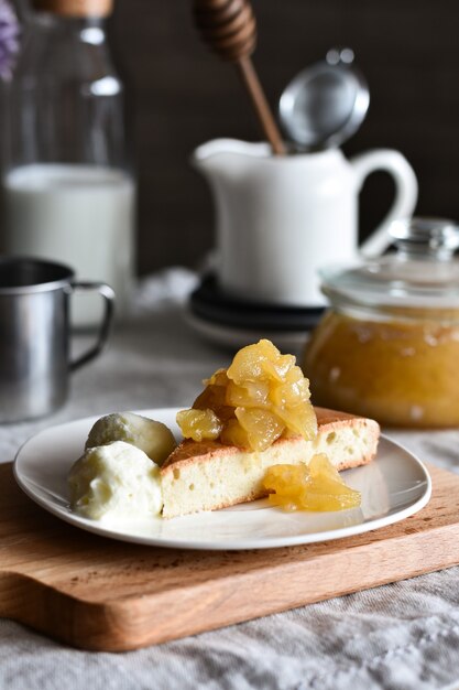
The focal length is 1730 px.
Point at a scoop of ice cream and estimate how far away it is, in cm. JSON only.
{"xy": [116, 483], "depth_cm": 77.5}
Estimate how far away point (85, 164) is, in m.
1.254
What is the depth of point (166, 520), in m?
0.789
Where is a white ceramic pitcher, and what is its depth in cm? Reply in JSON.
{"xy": [293, 216], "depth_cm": 116.4}
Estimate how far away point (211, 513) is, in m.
0.808
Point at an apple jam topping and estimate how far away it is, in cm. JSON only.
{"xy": [252, 401], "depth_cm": 81.9}
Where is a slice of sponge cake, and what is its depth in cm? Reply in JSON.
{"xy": [247, 467], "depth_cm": 82.1}
